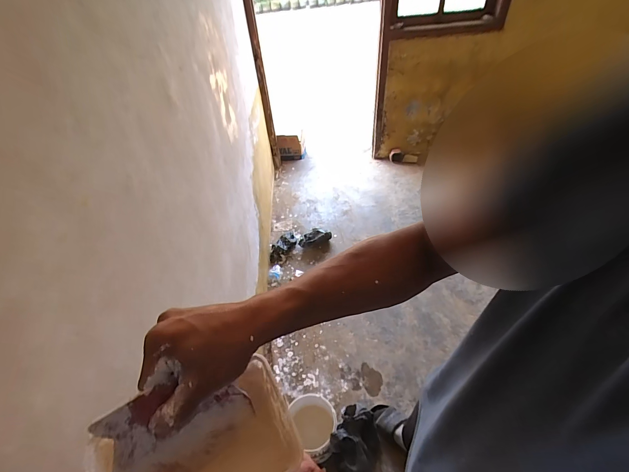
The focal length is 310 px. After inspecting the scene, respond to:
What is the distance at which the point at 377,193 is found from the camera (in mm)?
2199

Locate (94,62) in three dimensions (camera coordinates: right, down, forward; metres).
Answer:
(-0.308, -0.243, 0.435)

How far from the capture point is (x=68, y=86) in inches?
15.29

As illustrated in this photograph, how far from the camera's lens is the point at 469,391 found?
12.36 inches

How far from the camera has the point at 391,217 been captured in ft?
6.631

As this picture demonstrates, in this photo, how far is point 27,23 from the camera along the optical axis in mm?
337

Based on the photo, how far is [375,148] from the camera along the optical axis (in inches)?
95.95

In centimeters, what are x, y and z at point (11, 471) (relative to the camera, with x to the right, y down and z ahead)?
(-27.3, 21.2, 27.7)

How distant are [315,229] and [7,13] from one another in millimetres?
1641

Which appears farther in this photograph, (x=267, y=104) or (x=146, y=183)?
(x=267, y=104)

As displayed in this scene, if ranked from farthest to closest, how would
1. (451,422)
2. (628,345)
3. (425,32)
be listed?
(425,32)
(451,422)
(628,345)

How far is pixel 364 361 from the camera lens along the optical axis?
1.343m

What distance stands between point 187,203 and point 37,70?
0.385 meters

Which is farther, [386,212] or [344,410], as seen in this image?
[386,212]

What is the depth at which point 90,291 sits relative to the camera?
0.391m

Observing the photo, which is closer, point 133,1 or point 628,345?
point 628,345

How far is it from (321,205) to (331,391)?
3.964ft

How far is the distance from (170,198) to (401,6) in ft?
7.308

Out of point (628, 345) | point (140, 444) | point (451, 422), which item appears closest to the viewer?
point (628, 345)

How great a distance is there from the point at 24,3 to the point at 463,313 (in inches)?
64.03

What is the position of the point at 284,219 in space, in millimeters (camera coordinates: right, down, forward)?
(-200, -108, 2033)

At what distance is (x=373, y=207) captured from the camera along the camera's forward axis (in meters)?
2.099

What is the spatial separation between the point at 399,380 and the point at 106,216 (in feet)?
4.140
